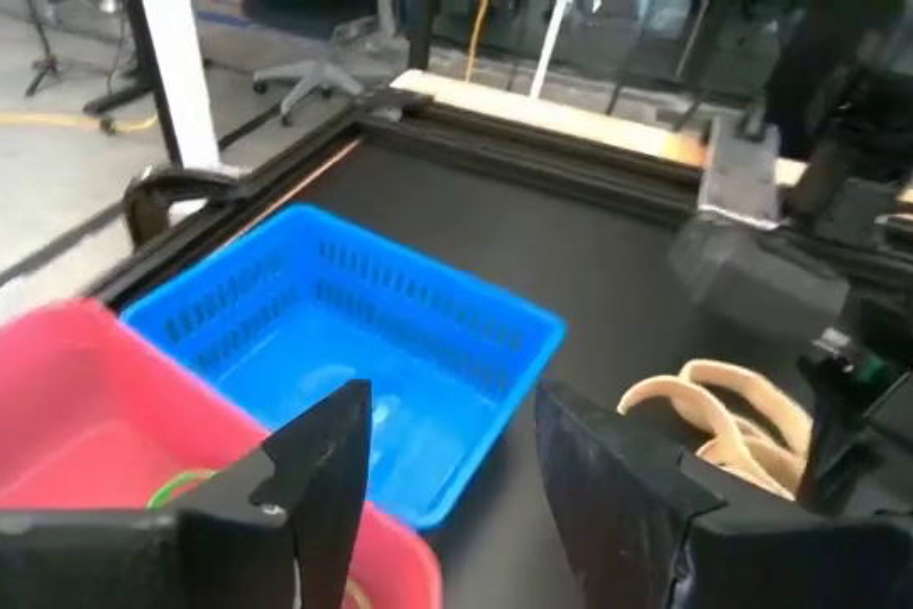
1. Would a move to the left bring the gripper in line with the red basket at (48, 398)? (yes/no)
Yes.
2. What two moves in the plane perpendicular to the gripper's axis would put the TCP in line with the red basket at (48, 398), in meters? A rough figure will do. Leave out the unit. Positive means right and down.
[-0.16, 0.05]
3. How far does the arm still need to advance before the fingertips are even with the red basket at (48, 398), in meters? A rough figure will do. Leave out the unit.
0.10
